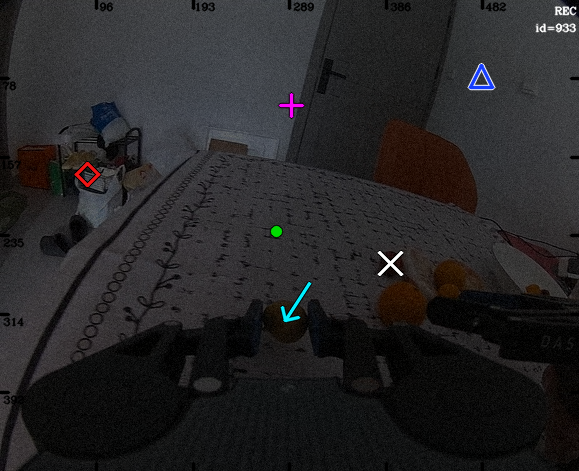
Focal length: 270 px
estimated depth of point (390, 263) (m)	0.26
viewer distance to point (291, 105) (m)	1.53
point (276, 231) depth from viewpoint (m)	0.28
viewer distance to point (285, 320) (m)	0.13
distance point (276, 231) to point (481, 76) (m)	1.61
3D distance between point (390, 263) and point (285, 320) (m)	0.17
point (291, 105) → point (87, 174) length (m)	1.32
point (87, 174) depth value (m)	1.23
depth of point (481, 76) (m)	1.00
